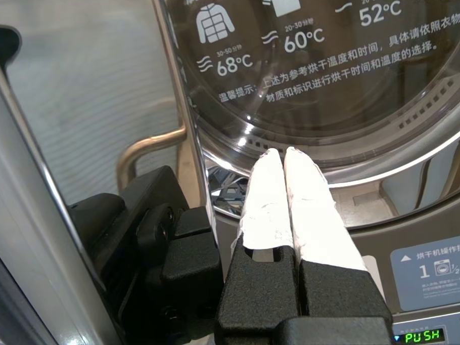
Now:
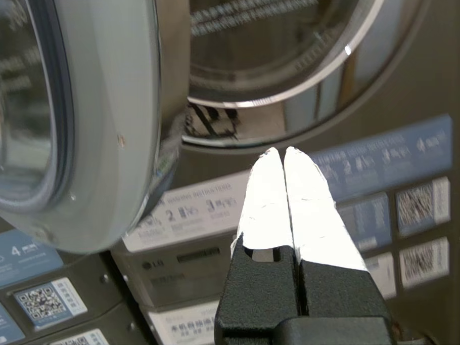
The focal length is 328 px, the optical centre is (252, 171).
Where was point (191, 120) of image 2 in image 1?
hidden
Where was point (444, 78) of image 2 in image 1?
out of view
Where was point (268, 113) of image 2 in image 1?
[364, 191]
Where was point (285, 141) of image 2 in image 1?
[385, 227]
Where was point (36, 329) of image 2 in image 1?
out of view
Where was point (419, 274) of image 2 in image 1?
out of view
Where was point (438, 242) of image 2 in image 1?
out of view
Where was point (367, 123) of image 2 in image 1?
out of view
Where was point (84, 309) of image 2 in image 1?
out of view
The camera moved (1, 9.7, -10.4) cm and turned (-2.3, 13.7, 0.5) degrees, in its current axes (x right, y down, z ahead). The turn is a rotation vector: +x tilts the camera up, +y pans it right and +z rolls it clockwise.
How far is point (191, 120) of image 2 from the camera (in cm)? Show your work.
Match in image 1: hidden, so can't triangulate
Estimated depth ≈ 49.8 cm
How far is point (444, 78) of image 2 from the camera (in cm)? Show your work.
Match in image 1: out of view, so can't triangulate
Estimated depth ≈ 52.2 cm
